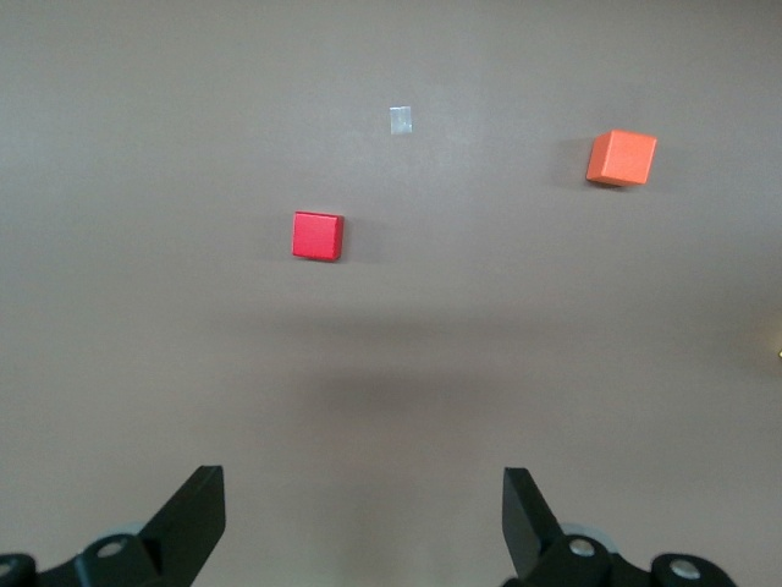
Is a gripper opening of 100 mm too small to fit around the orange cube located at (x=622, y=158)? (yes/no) No
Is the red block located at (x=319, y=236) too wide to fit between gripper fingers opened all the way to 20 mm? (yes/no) Yes
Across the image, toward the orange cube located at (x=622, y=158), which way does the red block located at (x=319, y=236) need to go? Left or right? Right
